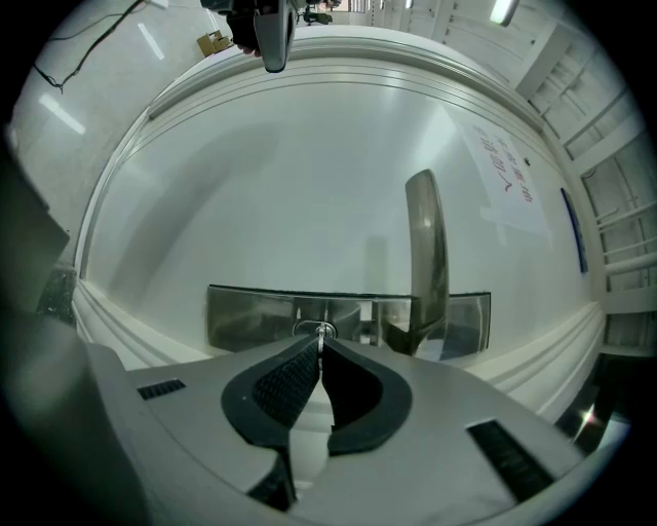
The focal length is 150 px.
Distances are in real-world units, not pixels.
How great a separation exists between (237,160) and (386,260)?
246 mm

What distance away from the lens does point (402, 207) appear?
0.532 feet

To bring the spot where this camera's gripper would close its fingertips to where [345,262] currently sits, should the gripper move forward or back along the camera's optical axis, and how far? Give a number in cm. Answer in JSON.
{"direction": "forward", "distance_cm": 4.8}

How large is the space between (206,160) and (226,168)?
0.062 meters

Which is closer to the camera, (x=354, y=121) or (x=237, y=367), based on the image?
(x=237, y=367)

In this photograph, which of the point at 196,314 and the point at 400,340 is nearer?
the point at 400,340

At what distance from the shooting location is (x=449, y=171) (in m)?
0.170

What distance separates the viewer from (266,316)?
14.2 centimetres

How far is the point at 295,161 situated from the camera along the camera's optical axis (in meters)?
0.180

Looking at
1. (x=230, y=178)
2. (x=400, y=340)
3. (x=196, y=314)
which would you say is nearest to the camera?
(x=400, y=340)

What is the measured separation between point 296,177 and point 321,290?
0.138 m

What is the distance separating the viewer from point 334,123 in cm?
19.2

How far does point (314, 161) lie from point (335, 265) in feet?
0.447

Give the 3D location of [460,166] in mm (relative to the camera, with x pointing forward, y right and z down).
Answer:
(171, 203, -145)

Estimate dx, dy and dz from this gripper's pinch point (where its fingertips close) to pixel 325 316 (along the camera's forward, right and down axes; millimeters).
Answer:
(34, 5, -2)

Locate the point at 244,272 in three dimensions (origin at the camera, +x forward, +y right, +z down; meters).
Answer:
(0.156, -0.090, 0.012)

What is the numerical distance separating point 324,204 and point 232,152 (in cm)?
18.4

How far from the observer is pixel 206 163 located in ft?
0.626

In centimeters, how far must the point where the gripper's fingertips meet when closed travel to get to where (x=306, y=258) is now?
7.7

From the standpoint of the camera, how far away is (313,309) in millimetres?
143

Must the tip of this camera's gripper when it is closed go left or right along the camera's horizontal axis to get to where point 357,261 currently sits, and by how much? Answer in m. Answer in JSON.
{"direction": "right", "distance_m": 0.037}

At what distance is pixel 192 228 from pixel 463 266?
0.348 meters

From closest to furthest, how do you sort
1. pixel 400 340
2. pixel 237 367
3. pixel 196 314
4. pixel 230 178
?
pixel 237 367
pixel 400 340
pixel 196 314
pixel 230 178

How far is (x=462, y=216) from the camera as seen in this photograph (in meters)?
0.157

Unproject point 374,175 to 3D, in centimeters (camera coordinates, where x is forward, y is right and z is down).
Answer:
(17.1, 5.7, -10.6)

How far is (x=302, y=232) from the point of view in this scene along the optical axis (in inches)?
6.36

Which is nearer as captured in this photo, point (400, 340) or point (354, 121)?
point (400, 340)
